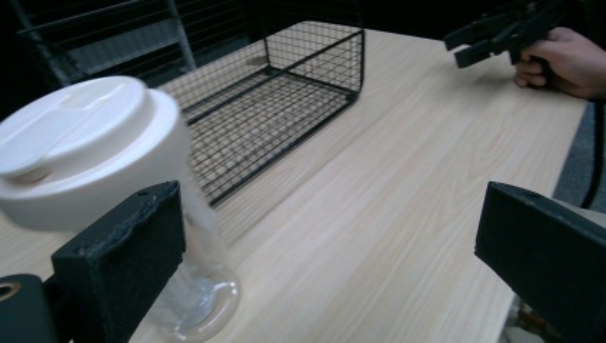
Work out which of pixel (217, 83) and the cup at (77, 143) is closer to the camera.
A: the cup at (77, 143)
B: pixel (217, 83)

A: the cup at (77, 143)

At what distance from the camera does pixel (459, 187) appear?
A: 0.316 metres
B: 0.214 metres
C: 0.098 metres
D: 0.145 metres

A: 0.316 metres

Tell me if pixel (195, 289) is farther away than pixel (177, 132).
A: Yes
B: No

A: Yes

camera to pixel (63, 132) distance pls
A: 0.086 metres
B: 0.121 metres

B: 0.121 metres

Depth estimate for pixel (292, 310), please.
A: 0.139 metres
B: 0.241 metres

B: 0.241 metres

